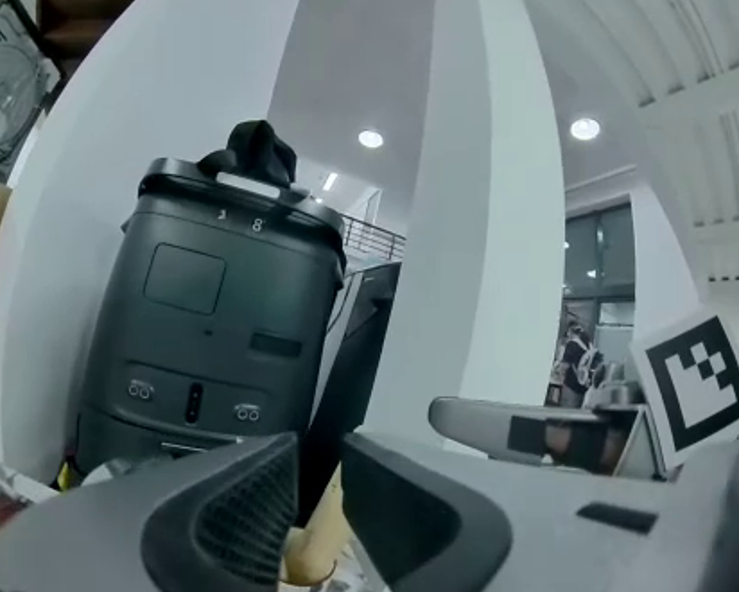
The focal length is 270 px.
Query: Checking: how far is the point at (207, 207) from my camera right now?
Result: 494 millimetres from the camera.
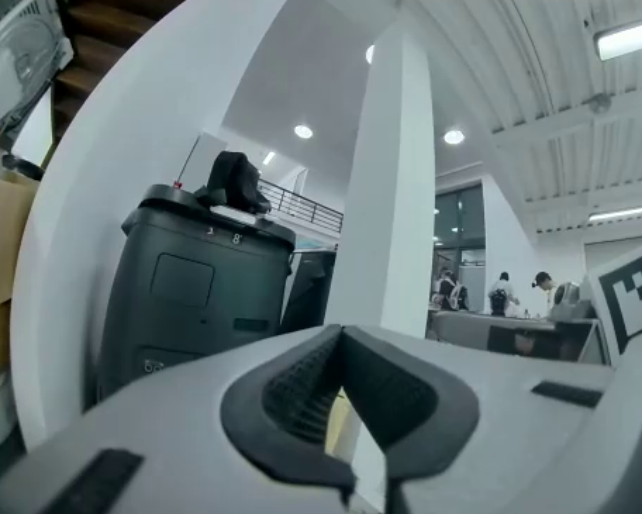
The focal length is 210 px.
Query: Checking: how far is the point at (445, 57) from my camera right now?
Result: 948 millimetres from the camera.
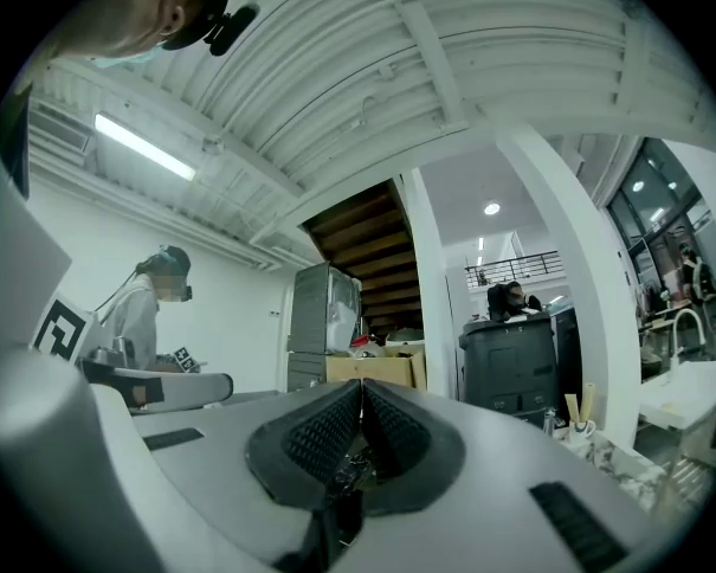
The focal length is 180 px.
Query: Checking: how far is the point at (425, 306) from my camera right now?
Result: 1009 millimetres from the camera.
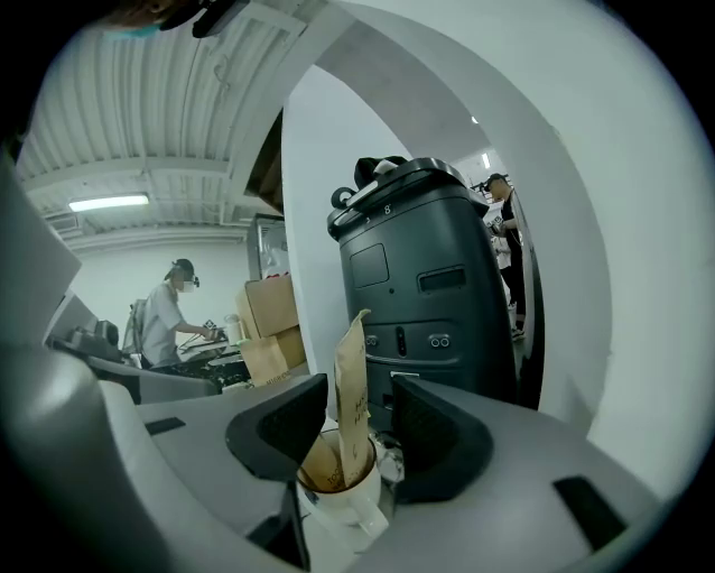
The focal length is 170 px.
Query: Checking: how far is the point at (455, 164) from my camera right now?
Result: 4388 millimetres from the camera.
